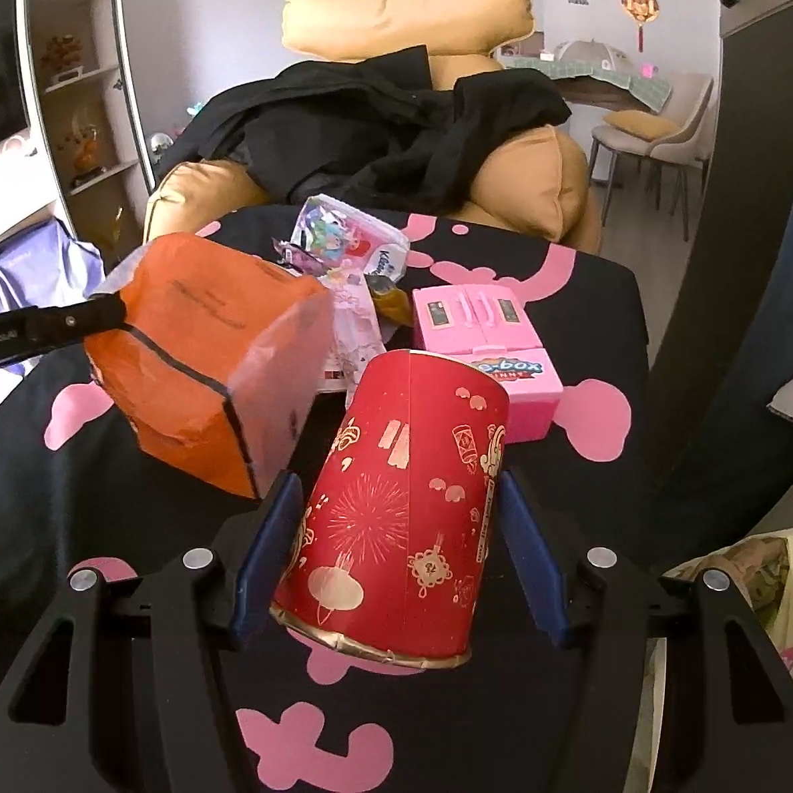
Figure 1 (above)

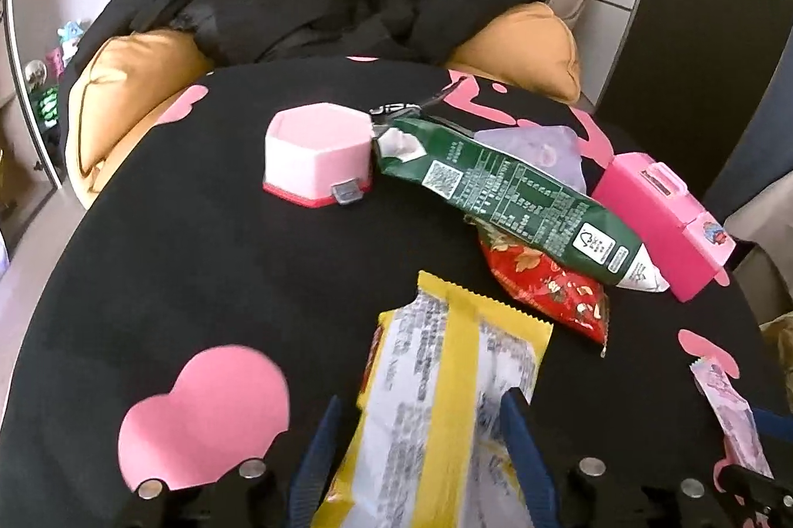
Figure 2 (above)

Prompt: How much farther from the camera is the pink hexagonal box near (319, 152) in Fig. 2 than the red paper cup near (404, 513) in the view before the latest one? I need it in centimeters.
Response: 6.9 centimetres.

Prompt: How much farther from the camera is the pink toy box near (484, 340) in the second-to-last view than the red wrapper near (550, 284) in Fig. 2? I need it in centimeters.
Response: 8.7 centimetres.

